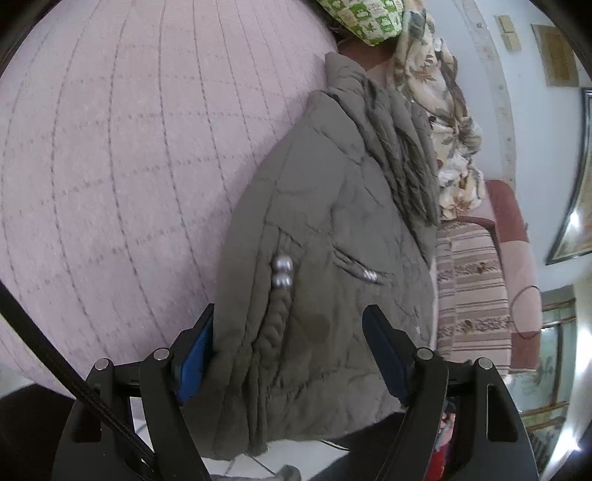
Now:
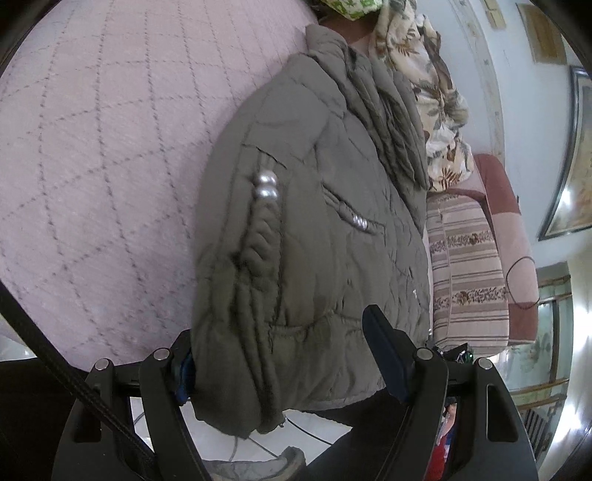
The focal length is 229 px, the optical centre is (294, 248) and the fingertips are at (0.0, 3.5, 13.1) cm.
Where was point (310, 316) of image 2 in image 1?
[305, 378]
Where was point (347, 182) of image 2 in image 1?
[360, 238]
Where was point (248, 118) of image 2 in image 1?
[269, 185]
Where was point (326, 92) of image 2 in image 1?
[345, 141]
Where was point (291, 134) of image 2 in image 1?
[309, 202]
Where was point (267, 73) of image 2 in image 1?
[287, 116]
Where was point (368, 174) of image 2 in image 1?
[381, 221]
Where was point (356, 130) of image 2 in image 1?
[372, 175]
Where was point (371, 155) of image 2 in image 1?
[385, 201]
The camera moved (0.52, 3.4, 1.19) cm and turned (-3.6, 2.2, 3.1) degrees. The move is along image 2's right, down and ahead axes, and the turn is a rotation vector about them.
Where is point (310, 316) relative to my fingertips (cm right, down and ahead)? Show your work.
Match in image 1: (305, 378)
Lens distortion: too large to triangulate
Estimated depth ~ 11.5 cm
Right of the camera ~ 0.8 cm
Down from the camera ~ 3.6 cm
From the fingertips = (right, down, depth) - fingertips = (0.8, 3.6, 11.5) - (0.0, 3.5, 13.1) = (0.8, 0.1, -1.6) cm
Between the fingers? yes
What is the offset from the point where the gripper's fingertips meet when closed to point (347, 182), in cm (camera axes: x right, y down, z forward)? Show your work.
Match in image 1: (360, 238)
Lens distortion: too large to triangulate
Estimated depth ~ 19.5 cm
Right of the camera ~ 4.7 cm
Down from the camera ~ -5.9 cm
From the fingertips = (right, down, depth) - fingertips = (4.7, -5.9, 19.5) - (0.0, 3.5, 13.1) = (4.7, -9.4, 6.4) cm
Between the fingers? no
